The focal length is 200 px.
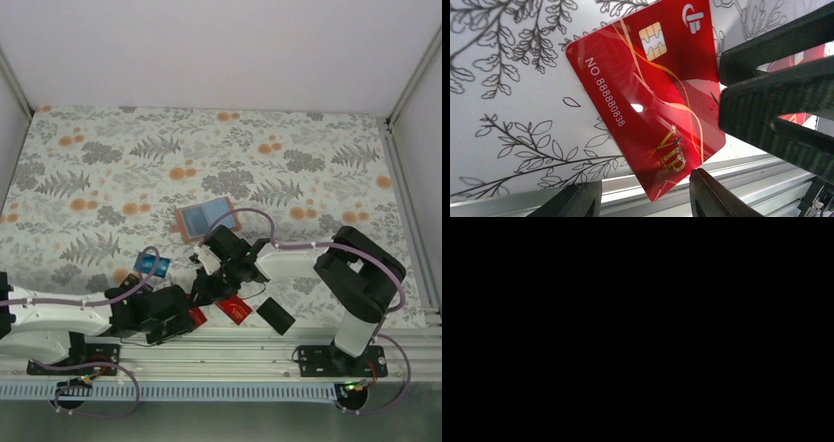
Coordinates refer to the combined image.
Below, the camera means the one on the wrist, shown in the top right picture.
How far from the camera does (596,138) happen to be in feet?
0.231

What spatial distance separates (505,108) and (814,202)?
337 mm

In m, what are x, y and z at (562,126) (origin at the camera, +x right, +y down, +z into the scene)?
(-0.026, 0.006, 0.063)

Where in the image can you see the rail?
(745, 169)

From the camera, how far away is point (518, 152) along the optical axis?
59mm

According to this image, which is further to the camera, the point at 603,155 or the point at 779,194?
the point at 779,194

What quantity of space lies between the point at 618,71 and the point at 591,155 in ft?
0.106

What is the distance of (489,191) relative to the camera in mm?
59

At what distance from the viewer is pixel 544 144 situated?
0.062 m

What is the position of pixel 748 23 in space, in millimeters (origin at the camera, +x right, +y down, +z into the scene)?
(47, -37, 86)

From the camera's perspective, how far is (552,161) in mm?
66

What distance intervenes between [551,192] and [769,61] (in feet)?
0.317

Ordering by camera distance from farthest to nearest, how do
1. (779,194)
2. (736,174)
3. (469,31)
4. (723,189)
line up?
1. (779,194)
2. (736,174)
3. (723,189)
4. (469,31)

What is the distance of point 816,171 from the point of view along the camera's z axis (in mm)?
57

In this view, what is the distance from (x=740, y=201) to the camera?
60 mm

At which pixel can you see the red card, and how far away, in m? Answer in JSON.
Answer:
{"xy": [644, 104], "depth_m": 0.075}

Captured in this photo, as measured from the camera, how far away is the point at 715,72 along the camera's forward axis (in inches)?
3.40

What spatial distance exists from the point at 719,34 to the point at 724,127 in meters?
0.040

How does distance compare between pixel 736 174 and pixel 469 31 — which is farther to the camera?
pixel 736 174

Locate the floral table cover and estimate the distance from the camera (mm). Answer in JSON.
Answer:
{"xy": [518, 113], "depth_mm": 55}
